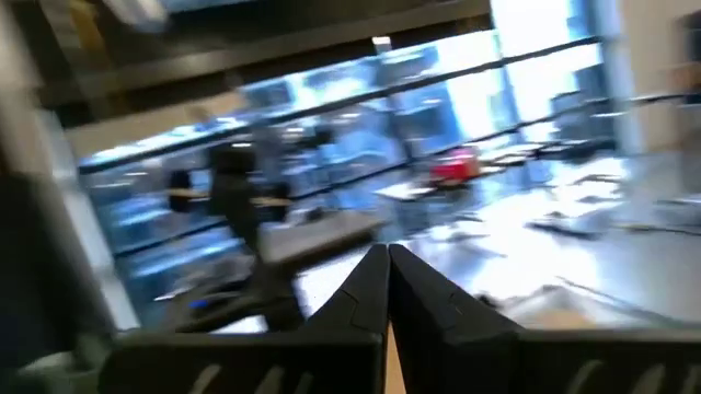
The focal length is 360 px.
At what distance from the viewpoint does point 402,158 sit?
12.340 ft

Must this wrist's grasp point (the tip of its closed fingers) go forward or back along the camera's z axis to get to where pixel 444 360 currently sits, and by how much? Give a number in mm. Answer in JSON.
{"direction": "back", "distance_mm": 51}

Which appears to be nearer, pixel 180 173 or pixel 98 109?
pixel 180 173

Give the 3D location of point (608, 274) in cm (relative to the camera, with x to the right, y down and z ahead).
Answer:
(158.7, 49.0, 221.4)

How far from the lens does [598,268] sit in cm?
231.4

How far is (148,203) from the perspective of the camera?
3.274 meters

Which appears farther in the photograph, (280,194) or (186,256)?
(186,256)

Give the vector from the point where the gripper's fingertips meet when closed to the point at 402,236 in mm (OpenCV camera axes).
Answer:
(454, 391, 3493)

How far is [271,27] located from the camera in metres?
3.219

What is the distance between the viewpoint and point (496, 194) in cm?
380.1

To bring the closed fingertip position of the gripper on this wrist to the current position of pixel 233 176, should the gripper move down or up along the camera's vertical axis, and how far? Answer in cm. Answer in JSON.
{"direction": "up", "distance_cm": 5.0}

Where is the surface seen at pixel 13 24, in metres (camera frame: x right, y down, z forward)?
(-2.693, -1.349, 2.766)

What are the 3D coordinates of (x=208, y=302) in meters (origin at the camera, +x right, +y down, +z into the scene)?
(-0.434, 0.310, 1.031)

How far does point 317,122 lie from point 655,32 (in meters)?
3.857

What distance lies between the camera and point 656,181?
3.496 metres

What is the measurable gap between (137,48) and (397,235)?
9.472ft

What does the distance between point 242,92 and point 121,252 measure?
6.117 ft

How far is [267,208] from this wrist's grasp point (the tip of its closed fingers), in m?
0.482

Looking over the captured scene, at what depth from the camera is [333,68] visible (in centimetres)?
349.1

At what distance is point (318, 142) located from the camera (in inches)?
139.55

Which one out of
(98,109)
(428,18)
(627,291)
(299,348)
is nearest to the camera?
(299,348)

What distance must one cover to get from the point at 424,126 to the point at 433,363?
387.5 centimetres

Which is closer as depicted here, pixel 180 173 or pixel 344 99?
pixel 180 173

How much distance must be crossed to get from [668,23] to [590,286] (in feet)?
11.677

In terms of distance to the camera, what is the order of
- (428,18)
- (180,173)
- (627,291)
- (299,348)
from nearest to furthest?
1. (299,348)
2. (180,173)
3. (627,291)
4. (428,18)

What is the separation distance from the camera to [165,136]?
3177 millimetres

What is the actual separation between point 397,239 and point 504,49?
2437 mm
